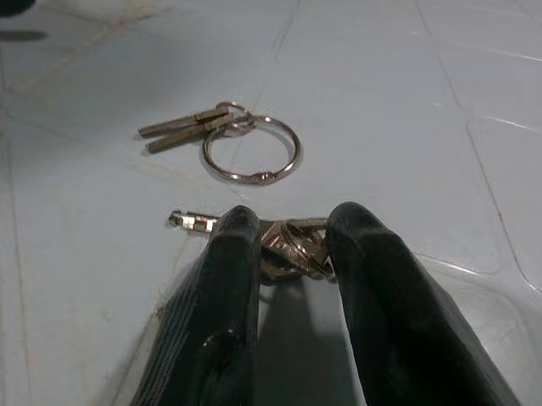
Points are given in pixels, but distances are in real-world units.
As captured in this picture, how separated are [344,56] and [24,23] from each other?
202 mm

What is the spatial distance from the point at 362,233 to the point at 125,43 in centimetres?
19.9

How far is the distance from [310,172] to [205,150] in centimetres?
4.5

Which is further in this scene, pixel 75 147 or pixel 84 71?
pixel 84 71

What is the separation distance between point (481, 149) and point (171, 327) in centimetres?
17.1

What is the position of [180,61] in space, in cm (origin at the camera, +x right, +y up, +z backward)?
(-5.2, 7.9, -20.2)

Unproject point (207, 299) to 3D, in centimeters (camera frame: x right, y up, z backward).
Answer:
(-1.1, -1.9, -6.3)

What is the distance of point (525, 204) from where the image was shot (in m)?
0.14

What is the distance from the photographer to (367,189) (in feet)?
0.46

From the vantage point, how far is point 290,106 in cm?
17.9

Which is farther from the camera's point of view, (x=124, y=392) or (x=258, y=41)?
(x=258, y=41)

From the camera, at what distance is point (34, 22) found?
21.7 cm

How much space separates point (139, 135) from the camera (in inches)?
5.94

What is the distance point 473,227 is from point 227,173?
0.322 feet

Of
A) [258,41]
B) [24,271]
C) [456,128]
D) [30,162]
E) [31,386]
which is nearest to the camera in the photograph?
[31,386]

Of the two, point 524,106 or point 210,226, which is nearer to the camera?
point 210,226

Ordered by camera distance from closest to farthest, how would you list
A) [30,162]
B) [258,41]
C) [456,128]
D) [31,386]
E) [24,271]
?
1. [31,386]
2. [24,271]
3. [30,162]
4. [456,128]
5. [258,41]

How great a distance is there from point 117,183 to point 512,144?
19.1 centimetres

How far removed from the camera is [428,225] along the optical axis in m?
0.13

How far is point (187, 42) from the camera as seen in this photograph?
0.22m

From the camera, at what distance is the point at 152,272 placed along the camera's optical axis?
107 mm

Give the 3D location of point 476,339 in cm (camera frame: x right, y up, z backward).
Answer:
(3.7, -2.6, -6.1)

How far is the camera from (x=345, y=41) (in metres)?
0.25
